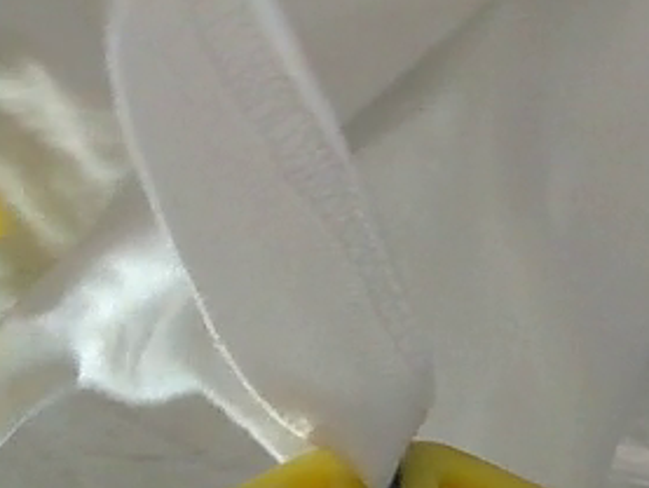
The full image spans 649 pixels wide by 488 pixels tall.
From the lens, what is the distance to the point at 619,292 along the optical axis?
16.6 cm

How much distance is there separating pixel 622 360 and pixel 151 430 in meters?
0.119

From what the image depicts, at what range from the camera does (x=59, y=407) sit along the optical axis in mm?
246

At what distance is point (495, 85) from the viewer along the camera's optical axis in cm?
16.3

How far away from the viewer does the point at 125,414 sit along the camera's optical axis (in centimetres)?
23.6

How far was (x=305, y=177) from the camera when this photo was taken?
9.4 centimetres

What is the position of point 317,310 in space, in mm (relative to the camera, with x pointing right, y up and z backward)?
(-1, -6, -91)

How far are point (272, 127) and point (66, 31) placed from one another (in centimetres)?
13.4

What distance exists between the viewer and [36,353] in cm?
19.3

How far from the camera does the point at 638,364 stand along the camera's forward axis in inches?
6.82

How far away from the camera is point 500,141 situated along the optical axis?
165 millimetres

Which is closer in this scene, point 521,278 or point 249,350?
point 249,350

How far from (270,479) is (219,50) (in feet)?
0.146

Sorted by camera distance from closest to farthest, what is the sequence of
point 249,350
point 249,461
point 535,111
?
point 249,350
point 535,111
point 249,461

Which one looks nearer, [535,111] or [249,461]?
[535,111]

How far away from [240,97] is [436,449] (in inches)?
1.61

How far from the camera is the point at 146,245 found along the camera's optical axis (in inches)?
7.09

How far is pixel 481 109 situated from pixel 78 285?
0.089m

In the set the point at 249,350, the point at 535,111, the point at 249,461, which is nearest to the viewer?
the point at 249,350

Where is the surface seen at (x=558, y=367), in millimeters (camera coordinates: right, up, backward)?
(43, -22, -169)

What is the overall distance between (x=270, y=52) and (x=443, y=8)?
0.231 feet

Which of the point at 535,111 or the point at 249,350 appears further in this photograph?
the point at 535,111

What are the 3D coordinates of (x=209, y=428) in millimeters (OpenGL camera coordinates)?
(-27, -43, -226)
